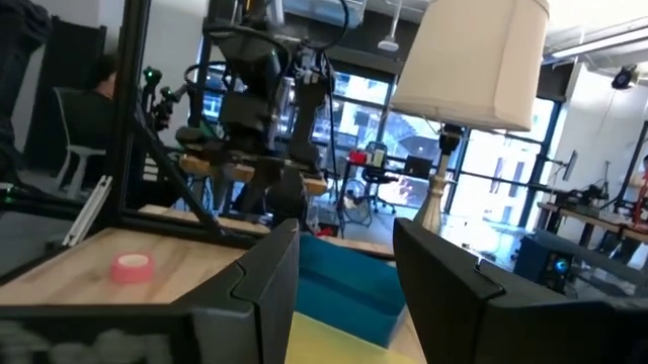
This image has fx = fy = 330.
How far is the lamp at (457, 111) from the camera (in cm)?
52.9
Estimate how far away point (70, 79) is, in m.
3.386
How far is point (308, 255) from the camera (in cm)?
68.8
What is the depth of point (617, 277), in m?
2.795
